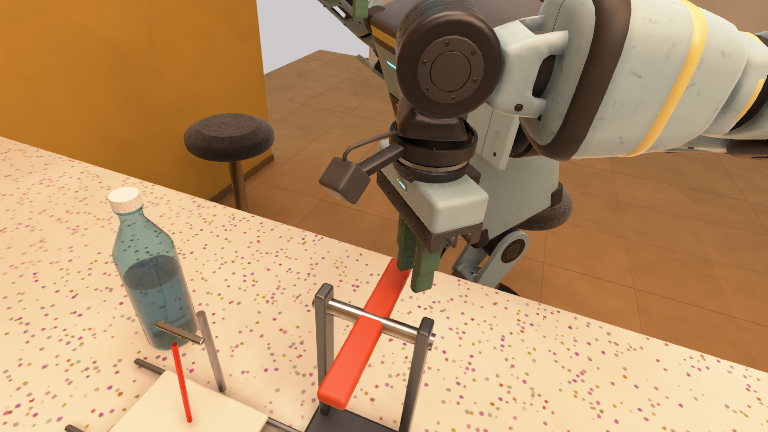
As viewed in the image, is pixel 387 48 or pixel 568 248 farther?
pixel 568 248

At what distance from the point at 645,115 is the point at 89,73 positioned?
6.166 ft

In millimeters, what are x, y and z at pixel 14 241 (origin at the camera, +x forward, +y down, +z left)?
(746, 47, 681)

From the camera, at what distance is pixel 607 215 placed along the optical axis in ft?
8.595

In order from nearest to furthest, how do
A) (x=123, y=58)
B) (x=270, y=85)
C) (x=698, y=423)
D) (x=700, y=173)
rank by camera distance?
(x=698, y=423), (x=123, y=58), (x=700, y=173), (x=270, y=85)

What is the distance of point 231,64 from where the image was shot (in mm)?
2246

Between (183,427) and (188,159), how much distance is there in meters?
1.914

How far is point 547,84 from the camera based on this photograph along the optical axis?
275 mm

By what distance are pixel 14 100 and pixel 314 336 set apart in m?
1.439

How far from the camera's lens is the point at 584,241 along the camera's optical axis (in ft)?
7.799

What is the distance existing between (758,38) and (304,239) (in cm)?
69.6

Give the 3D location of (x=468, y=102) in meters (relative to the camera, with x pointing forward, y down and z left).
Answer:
(0.269, -0.076, -0.056)

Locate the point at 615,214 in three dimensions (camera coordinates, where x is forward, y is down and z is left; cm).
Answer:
(263.6, -1.0, -150.9)

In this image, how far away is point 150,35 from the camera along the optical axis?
173.6cm

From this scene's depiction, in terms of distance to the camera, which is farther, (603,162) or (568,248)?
(603,162)

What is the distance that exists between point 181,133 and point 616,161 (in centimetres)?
315.4

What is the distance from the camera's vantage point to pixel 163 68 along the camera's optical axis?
6.039ft

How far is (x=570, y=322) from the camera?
0.683 m

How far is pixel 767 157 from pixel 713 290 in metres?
2.313

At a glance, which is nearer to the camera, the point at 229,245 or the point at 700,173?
the point at 229,245

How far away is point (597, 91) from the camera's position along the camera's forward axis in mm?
240

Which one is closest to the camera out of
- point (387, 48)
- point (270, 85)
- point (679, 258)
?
point (387, 48)

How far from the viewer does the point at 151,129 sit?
73.50 inches
